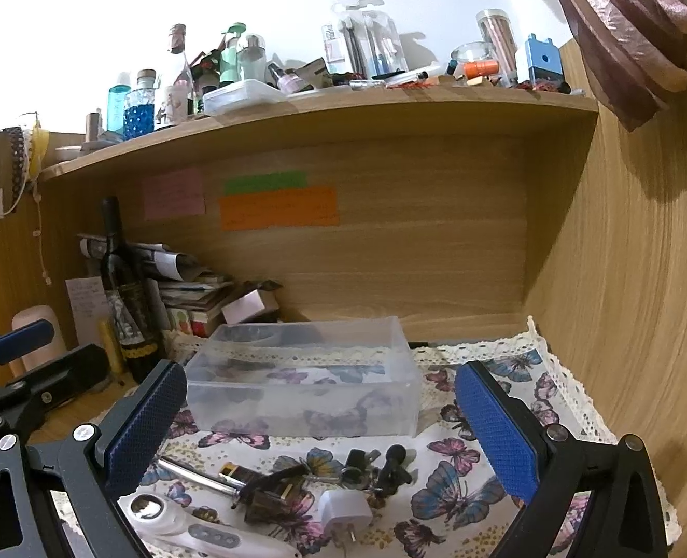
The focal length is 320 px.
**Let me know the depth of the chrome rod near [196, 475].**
approx. 246 mm

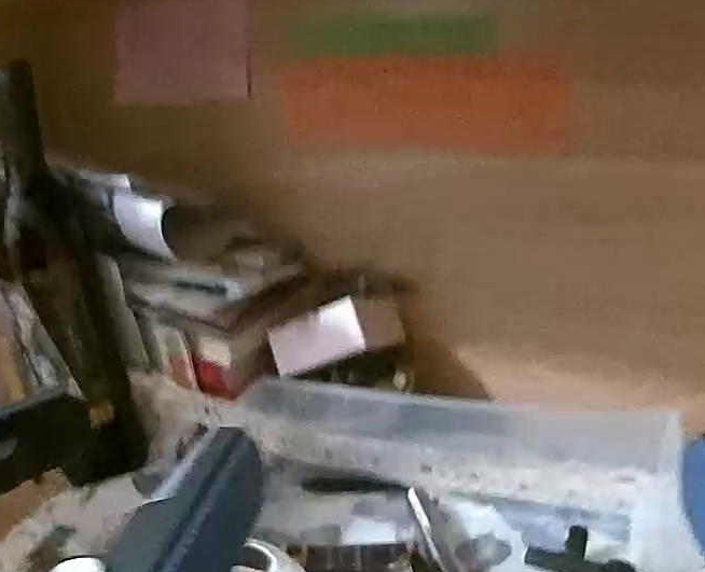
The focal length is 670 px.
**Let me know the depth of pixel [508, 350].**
approx. 463 mm

